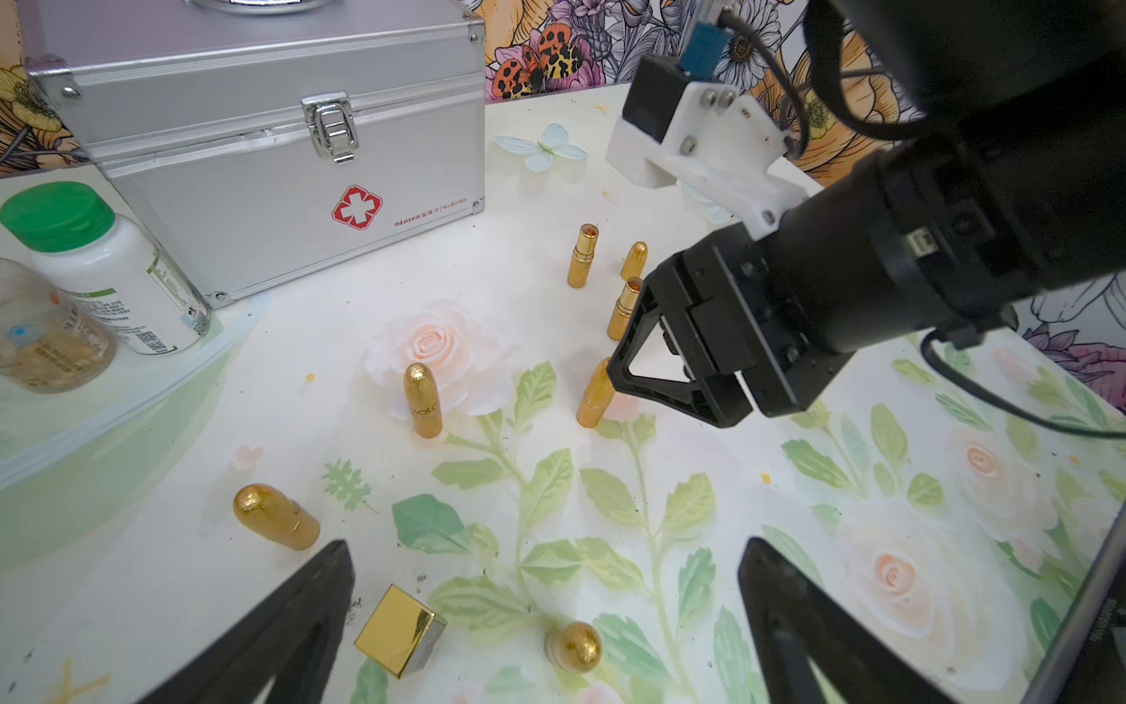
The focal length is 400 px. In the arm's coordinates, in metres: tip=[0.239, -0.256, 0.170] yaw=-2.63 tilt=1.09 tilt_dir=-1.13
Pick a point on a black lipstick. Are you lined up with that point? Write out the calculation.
Black lipstick: at (400, 630)
Going straight down, the gripper lands at: (514, 608)
Gap right in the image ≈ -0.049 m
Gap up in the image ≈ -0.012 m
Image right, in the arm's axes = (cos(yaw), sin(yaw)) = (cos(-2.63), sin(-2.63)) = (-0.872, -0.490)
Image up, in the arm's axes = (-sin(yaw), cos(yaw)) = (0.490, -0.872)
Move = gap right · image right + gap up · image up = -0.049 · (-0.872, -0.490) + (-0.012) · (0.490, -0.872) = (0.037, 0.034) m
New position = tip + move = (0.239, -0.256) + (0.037, 0.034) = (0.276, -0.222) m
Distance to move = √(0.037² + 0.034²) = 0.050 m
Lined up (within 0.02 m)? 0.050 ≥ 0.02, so no
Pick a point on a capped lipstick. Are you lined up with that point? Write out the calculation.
Capped lipstick: at (421, 398)
Going straight down, the gripper lands at: (514, 608)
Gap right in the image ≈ -0.063 m
Gap up in the image ≈ 0.098 m
Image right, in the arm's axes = (cos(yaw), sin(yaw)) = (cos(-2.63), sin(-2.63)) = (-0.872, -0.490)
Image up, in the arm's axes = (-sin(yaw), cos(yaw)) = (0.490, -0.872)
Move = gap right · image right + gap up · image up = -0.063 · (-0.872, -0.490) + 0.098 · (0.490, -0.872) = (0.103, -0.055) m
New position = tip + move = (0.239, -0.256) + (0.103, -0.055) = (0.342, -0.311) m
Distance to move = √(0.103² + (-0.055)²) = 0.117 m
Lined up (within 0.02 m)? 0.117 ≥ 0.02, so no
